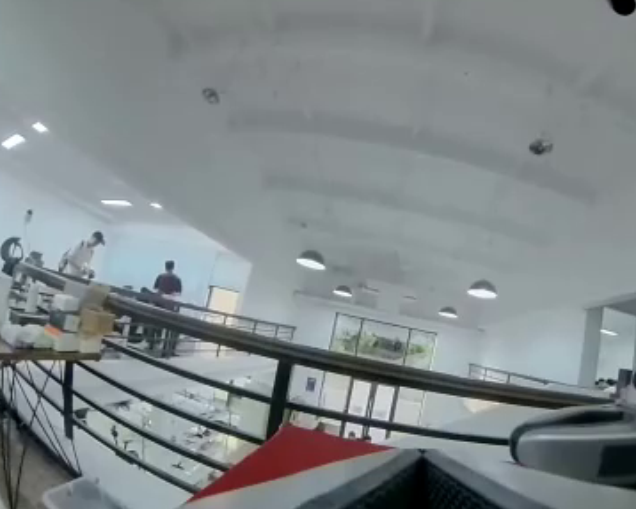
the depth at the spot at pixel 601,126 in centimeters?
The camera is 175 cm from the spot at pixel 601,126.

the depth at the spot at pixel 553,217 in centimeters?
The camera is 319 cm from the spot at pixel 553,217.

the depth at the spot at pixel 526,144 in centimeters?
The camera is 252 cm from the spot at pixel 526,144.

the depth at the spot at pixel 320,164 in centimeters?
The camera is 449 cm from the spot at pixel 320,164.

the depth at the spot at pixel 322,192 in centimeters?
The camera is 515 cm from the spot at pixel 322,192.

the depth at the spot at pixel 526,234 in centimeters?
The camera is 384 cm from the spot at pixel 526,234.

How far away does the spot at pixel 350,160 sit from the point where this was shot in centimeters?
415 cm or so.

